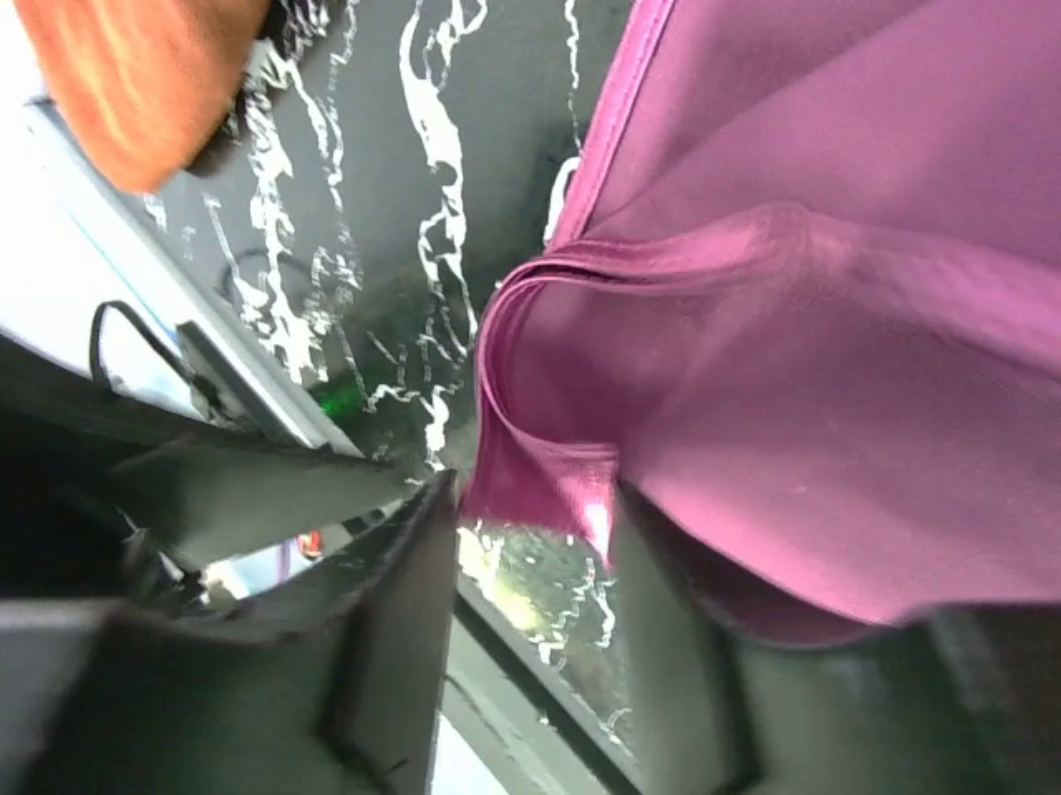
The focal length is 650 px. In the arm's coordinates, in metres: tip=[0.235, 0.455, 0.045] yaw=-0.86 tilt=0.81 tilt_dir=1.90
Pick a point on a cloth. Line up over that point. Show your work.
Cloth: at (141, 75)
Spot straight below the gripper: (594, 443)
Error right in the picture ≈ -0.178 m
Error up in the picture ≈ 0.072 m
Picture right, in the arm's axes = (cos(yaw), sin(yaw)) = (cos(-0.86), sin(-0.86)) = (0.652, -0.758)
Picture up, in the arm's axes = (-sin(yaw), cos(yaw)) = (0.758, 0.652)
Move = error right · picture right + error up · picture up = -0.178 · (0.652, -0.758) + 0.072 · (0.758, 0.652) = (-0.061, 0.182) m
Target = tip + move = (0.235, 0.455) + (-0.061, 0.182) = (0.174, 0.637) m
Length of the move = √((-0.061)² + 0.182²) = 0.192 m
Lined up before the move (within 0.02 m)? 0.192 ≥ 0.02, so no
